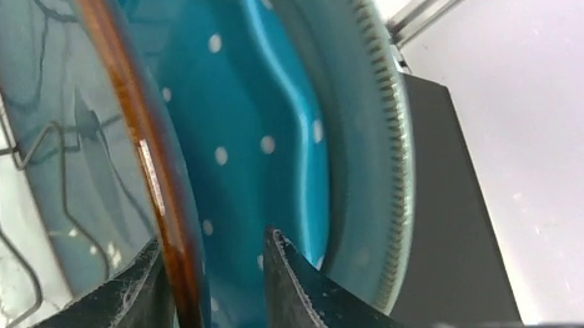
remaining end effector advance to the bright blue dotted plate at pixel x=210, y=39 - 0.060 m
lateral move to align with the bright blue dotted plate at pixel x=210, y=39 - left 0.003 m
